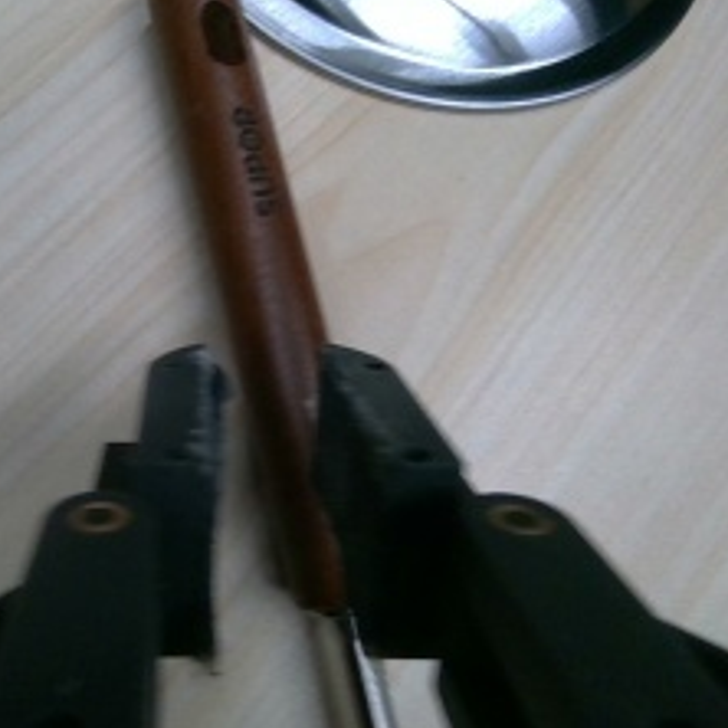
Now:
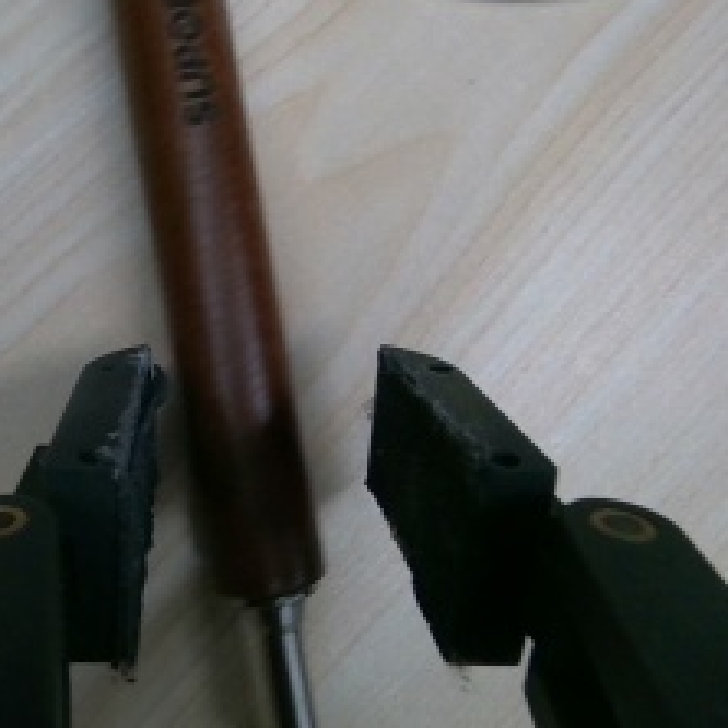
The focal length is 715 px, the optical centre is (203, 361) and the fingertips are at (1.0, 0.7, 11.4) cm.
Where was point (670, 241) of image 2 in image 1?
[633, 299]
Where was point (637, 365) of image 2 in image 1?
[619, 402]
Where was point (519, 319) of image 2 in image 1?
[519, 368]
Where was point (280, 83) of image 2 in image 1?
[309, 183]
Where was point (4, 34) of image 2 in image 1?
[81, 150]
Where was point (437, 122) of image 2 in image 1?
[437, 211]
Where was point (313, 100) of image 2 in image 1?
[336, 195]
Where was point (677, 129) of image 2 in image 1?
[626, 211]
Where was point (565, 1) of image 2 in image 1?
[528, 113]
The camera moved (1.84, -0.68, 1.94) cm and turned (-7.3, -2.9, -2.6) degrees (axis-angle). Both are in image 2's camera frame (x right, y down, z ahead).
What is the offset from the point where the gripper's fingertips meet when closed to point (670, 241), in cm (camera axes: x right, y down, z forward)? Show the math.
Match in image 1: (633, 299)
Lens distortion: small
Without the rotation = (633, 299) rotated by (7.3, 2.9, 2.6) degrees = (697, 224)
Disparity in x = 697 - 670 = 27 px
Pixels from centre = 697 - 203 = 494 px
Depth = (focal length * move right - pixels from centre * move ahead) / disparity = (715 * 1.84 - 494 * 1.94) / 27 = (1315.6 - 958.36) / 27 = 357.24 / 27 = 13.2 cm
Right of the camera = (x - centre x) * depth / focal length = (670 - 203) * 13.2 / 715 = 8.6 cm
Down from the camera = (y - centre y) * depth / focal length = (241 - 361) * 13.2 / 715 = -2.2 cm
Offset = (right, down, depth) - fingertips = (8.6, -2.2, 13.2) - (1.0, 0.7, 11.4) = (7.6, -2.9, 1.8) cm
Would closing now pinch that exact spot? no
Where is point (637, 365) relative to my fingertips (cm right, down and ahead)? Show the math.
Match in image 1: (619, 402)
Lens distortion: small
Without the rotation = (619, 402) rotated by (7.3, 2.9, 2.6) degrees = (668, 331)
Disparity in y = 331 - 365 = -34 px
Pixels from centre = 331 - 361 = -30 px
Depth = (focal length * move down - pixels from centre * move ahead) / disparity = (715 * (-0.68) - (-30) * 1.94) / (-34) = (-486.2 - (-58.2)) / (-34) = -428 / (-34) = 12.6 cm
Right of the camera = (x - centre x) * depth / focal length = (637 - 203) * 12.6 / 715 = 7.6 cm
Down from the camera = (y - centre y) * depth / focal length = (365 - 361) * 12.6 / 715 = 0.1 cm
Offset = (right, down, depth) - fingertips = (7.6, 0.1, 12.6) - (1.0, 0.7, 11.4) = (6.6, -0.6, 1.2) cm
Would closing now pinch that exact spot? no
